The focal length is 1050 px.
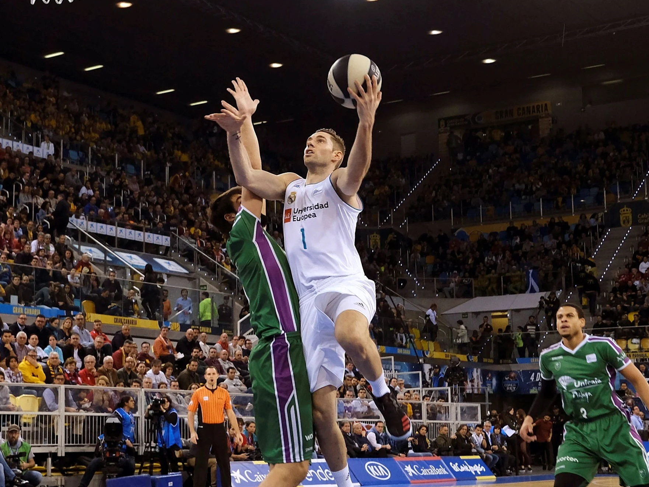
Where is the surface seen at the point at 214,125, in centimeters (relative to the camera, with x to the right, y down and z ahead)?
(-399, -427, 3794)

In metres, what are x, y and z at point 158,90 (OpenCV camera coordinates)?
(-5.76, -5.31, 36.39)

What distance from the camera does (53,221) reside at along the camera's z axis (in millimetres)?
25593

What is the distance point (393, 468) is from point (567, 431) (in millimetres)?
13892

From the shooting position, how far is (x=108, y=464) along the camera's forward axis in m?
16.7

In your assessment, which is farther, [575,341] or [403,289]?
[403,289]

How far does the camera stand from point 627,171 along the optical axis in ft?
121

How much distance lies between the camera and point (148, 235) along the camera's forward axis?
2867 centimetres

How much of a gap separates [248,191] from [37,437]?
11479 millimetres

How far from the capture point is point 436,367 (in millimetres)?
30266

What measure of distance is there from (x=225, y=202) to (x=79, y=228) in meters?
20.8

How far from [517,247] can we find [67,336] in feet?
67.2

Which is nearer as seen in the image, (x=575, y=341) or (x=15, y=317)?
(x=575, y=341)

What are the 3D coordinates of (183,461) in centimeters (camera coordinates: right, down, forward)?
(-234, 361, 1741)

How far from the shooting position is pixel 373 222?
39.8m

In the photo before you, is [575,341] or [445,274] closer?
[575,341]

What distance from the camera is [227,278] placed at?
2640 centimetres

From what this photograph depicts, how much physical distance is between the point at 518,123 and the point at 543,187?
12.7 feet

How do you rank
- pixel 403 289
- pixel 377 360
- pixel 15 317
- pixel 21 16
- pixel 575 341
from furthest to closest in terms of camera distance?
1. pixel 403 289
2. pixel 21 16
3. pixel 15 317
4. pixel 575 341
5. pixel 377 360

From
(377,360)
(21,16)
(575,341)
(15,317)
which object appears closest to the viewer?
(377,360)

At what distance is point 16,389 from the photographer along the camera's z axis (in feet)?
53.0

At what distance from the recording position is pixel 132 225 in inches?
1129

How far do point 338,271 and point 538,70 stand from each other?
3364 centimetres
